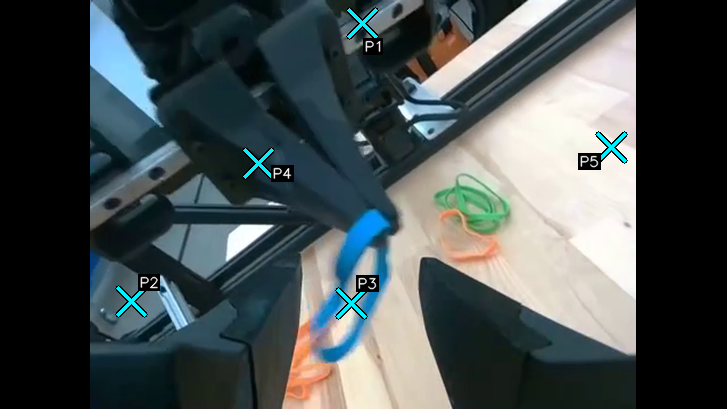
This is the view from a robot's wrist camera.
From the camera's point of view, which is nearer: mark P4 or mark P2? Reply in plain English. Of mark P4 and mark P2, the lower depth value goes to mark P4.
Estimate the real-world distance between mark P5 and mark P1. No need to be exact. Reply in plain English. From mark P5 to mark P1 it is 292 mm.
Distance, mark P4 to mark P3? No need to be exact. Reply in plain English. A string stretched from mark P4 to mark P3 would measure 308 mm.
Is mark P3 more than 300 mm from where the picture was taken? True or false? true
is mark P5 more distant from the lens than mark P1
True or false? true
